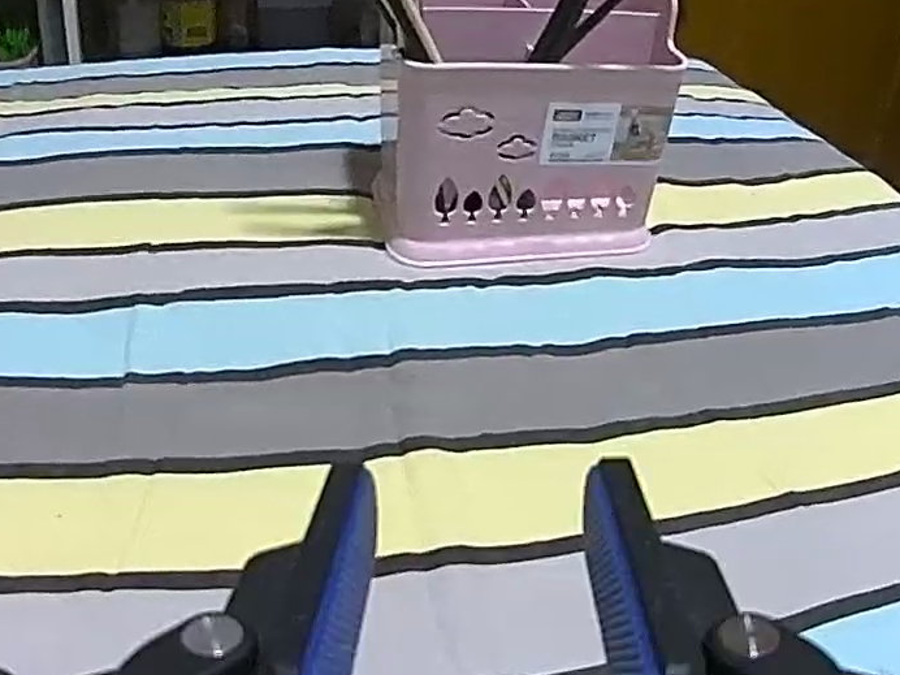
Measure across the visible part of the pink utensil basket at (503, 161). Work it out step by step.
Real size ≈ 14.3 cm
Edge pixels: (382, 105), (669, 118)
Size in pixels = √((669 - 382)² + (118 - 105)²) = 287 px
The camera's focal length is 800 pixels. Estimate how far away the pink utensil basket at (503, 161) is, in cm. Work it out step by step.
Depth = focal length × real size / size in pixels = 800 × 14.3 / 287 = 39.9 cm
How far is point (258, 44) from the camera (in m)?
1.560
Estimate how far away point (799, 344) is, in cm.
36.3
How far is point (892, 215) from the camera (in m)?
0.476
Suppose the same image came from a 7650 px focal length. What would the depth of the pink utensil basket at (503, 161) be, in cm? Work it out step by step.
Depth = focal length × real size / size in pixels = 7650 × 14.3 / 287 = 381.2 cm
